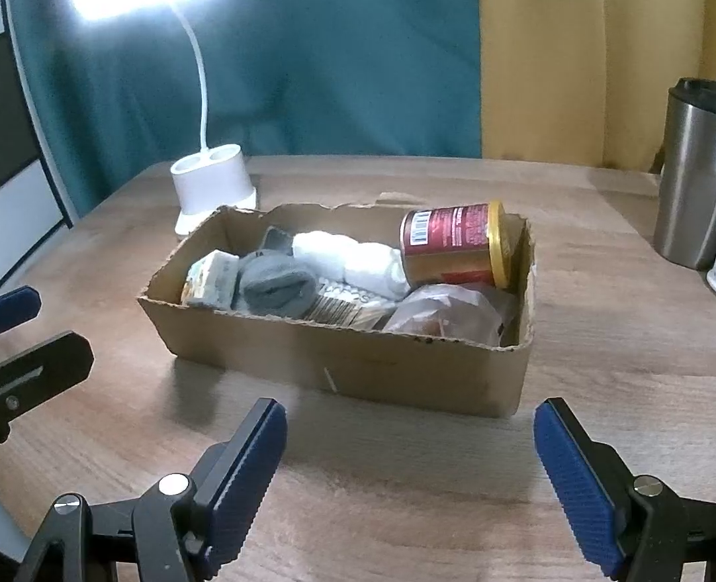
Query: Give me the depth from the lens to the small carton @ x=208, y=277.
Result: Its depth is about 261 mm.
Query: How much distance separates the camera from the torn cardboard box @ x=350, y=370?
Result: 226 mm, roughly.
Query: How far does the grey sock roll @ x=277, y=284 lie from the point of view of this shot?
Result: Somewhere near 250 mm.
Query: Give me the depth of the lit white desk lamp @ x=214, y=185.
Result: 449 mm from the camera.
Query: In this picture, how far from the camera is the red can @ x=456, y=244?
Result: The red can @ x=456, y=244 sits about 230 mm away.
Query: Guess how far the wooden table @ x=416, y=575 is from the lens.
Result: Close to 161 mm.
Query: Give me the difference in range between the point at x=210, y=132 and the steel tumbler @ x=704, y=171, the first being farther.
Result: My estimate is 391 mm.
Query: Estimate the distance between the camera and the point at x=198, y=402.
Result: Maybe 267 mm.
